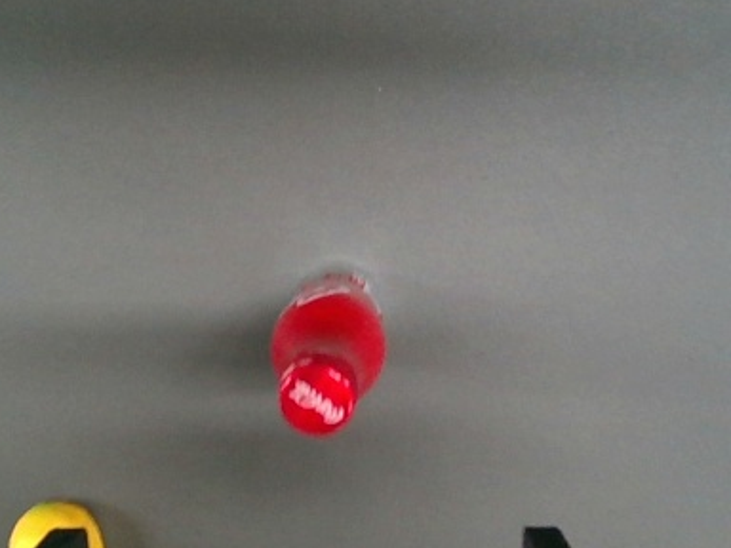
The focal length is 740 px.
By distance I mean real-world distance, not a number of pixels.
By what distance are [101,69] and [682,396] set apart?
395mm

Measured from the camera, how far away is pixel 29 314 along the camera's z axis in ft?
1.436

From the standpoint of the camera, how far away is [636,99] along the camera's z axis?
16.75 inches

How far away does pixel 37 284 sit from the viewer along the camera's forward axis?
1.429 feet

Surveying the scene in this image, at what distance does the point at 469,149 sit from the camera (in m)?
0.428

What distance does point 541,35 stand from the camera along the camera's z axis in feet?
1.381

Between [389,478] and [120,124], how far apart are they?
26.7 cm

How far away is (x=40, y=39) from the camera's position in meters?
0.419

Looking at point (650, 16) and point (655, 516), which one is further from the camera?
point (655, 516)

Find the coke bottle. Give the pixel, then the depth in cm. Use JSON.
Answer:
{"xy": [330, 356], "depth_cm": 26.5}

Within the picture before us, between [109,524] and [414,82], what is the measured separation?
1.080ft

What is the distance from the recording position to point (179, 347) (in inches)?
17.35

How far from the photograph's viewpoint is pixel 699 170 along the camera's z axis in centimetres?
43.0

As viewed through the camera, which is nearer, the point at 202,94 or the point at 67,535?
the point at 67,535

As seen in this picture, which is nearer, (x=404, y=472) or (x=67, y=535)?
(x=67, y=535)

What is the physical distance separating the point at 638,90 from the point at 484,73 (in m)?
0.089

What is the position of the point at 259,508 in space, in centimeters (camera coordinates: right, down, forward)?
(-6.6, 14.7, 45.3)

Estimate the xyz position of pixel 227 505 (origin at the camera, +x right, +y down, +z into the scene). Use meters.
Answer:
(-0.086, 0.145, 0.452)
